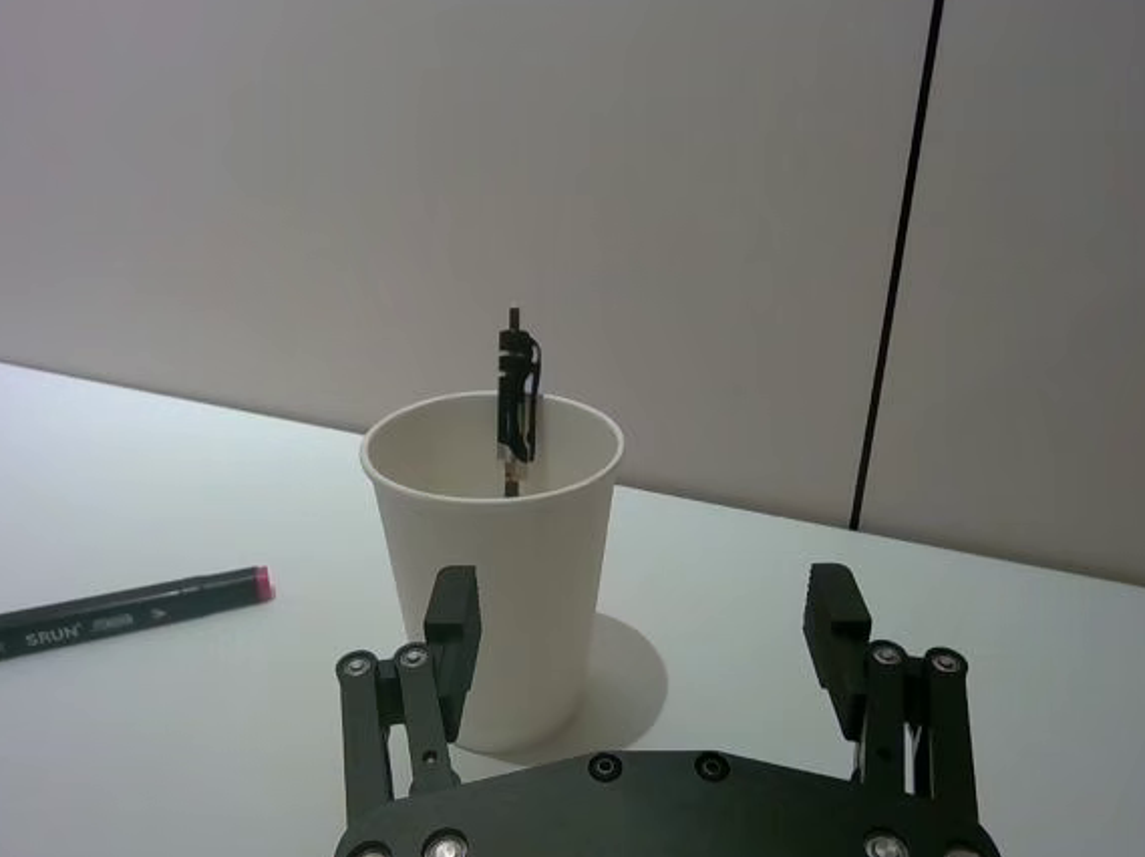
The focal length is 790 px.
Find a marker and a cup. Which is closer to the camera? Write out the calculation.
Marker: at (109, 616), depth ≈ 33.9 cm
Cup: at (494, 540), depth ≈ 23.7 cm
Depths: 23.7 < 33.9
Answer: cup
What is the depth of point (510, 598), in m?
0.25
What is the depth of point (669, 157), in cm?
40.0
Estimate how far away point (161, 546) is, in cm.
40.8
